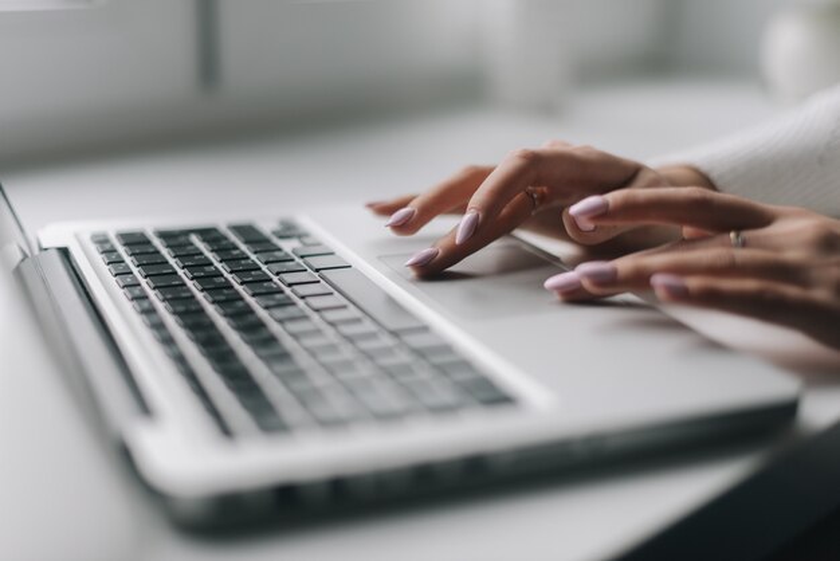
- How far is the laptop key at (372, 299) from me, looking through this camera, in centimeters?
- 73.6 centimetres
- Range to the laptop keyboard, in centimeters?
- 68.9 centimetres
